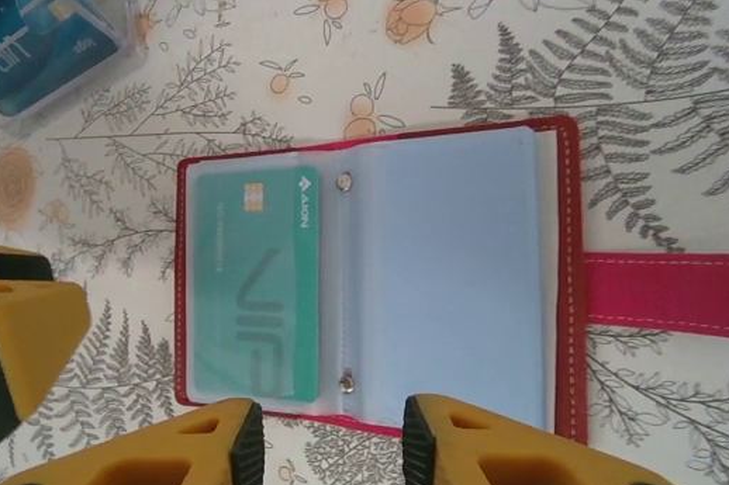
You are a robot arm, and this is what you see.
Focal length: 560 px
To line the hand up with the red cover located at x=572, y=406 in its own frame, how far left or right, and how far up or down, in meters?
0.072 m to the right, 0.051 m down

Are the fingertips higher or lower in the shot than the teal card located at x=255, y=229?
lower

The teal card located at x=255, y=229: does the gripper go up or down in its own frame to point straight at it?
down

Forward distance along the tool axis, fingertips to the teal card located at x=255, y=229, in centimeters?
11.9 cm

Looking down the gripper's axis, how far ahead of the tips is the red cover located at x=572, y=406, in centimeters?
5.5 cm

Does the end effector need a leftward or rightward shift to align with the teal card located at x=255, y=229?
left

